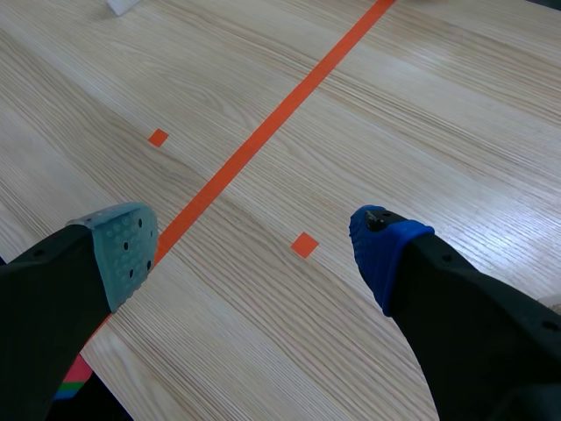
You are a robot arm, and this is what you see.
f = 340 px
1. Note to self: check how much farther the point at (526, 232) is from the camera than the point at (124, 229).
About 19.4 cm.
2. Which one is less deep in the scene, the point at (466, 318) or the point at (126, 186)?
The point at (466, 318).
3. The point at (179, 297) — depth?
About 32.6 cm.
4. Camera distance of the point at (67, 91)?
About 45.9 cm.
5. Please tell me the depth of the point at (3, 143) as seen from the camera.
About 43.9 cm.
